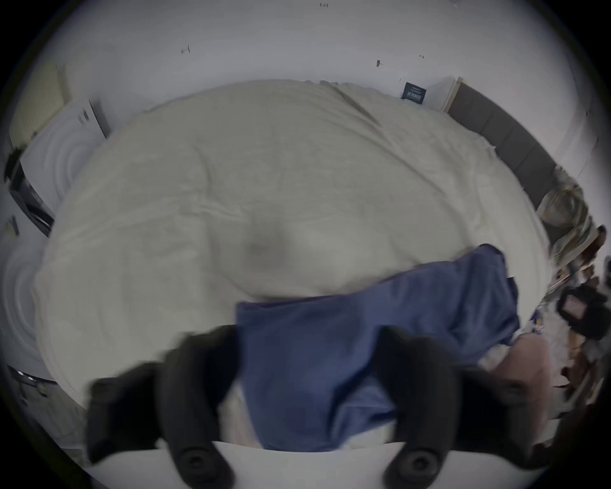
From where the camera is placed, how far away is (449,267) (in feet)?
0.744

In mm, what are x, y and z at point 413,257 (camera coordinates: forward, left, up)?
(223, -150, -17)

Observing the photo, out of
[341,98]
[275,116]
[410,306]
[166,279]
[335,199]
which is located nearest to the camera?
[166,279]

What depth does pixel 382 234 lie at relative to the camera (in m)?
0.234

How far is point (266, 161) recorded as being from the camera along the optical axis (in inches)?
10.97

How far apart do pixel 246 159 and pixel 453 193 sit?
43.0cm

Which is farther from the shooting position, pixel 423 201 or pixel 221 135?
pixel 221 135

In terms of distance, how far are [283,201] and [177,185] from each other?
0.610 feet

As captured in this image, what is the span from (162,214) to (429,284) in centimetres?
40.2

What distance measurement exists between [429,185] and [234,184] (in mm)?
362

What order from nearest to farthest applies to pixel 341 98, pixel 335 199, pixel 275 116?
pixel 335 199 < pixel 275 116 < pixel 341 98

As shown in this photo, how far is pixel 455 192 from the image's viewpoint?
306 mm

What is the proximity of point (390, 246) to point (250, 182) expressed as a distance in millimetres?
219

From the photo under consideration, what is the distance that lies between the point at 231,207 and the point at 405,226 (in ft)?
0.824

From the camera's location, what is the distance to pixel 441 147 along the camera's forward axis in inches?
15.96

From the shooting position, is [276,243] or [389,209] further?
[389,209]

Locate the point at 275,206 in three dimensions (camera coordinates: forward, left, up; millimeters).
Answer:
(236, 40, 51)

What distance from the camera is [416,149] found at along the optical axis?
36.4 centimetres

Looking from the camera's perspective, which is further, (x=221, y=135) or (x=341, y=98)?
(x=341, y=98)

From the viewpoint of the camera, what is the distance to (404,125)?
437 millimetres

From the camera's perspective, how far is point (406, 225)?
245 mm

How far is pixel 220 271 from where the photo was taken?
0.622ft

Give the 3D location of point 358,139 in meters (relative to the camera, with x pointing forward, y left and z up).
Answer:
(0.344, -0.115, 0.232)
